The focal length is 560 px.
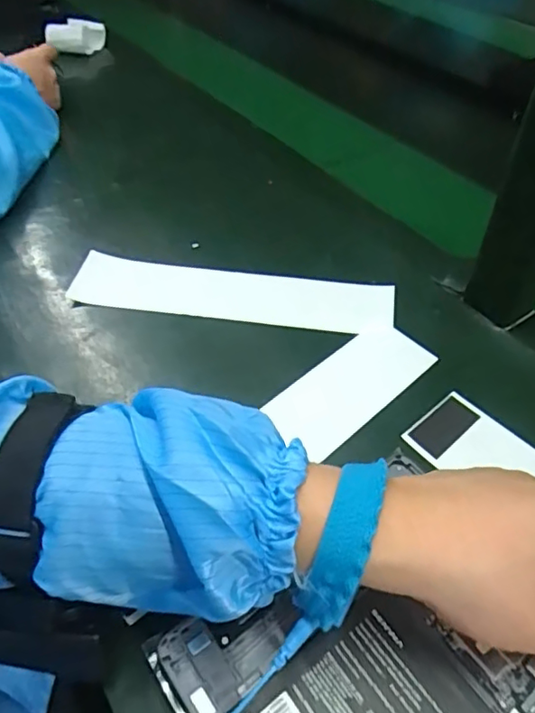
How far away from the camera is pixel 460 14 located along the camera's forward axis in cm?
121.6

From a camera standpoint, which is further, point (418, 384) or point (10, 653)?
point (418, 384)

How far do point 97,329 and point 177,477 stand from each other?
0.853 feet

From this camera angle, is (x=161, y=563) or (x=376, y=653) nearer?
(x=161, y=563)

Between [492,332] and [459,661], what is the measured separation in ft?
0.801

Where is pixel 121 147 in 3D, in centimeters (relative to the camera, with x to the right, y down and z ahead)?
(-17.2, -24.6, 65.8)

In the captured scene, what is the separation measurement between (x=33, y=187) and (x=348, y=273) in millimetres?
352

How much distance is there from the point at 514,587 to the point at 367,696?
0.295 ft

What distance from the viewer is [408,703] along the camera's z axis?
0.831 feet

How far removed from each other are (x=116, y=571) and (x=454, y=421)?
0.239 meters

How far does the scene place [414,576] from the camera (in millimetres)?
214

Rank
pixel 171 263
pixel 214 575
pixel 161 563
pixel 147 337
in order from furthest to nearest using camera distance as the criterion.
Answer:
pixel 171 263, pixel 147 337, pixel 161 563, pixel 214 575

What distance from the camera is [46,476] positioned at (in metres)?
0.239

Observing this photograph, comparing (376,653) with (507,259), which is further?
(507,259)

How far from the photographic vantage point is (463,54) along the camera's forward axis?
1.315 m

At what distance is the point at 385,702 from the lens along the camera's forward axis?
254 mm

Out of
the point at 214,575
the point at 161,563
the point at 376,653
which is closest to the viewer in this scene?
the point at 214,575

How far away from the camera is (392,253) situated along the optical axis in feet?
1.603

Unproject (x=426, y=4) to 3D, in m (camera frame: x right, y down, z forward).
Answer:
(0.340, -0.753, 1.163)

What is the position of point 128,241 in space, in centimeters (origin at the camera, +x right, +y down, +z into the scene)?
(-13.0, -10.8, 52.8)

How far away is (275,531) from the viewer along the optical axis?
221 mm

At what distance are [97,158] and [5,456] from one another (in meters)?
0.482

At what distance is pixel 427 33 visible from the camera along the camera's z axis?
1.247 m
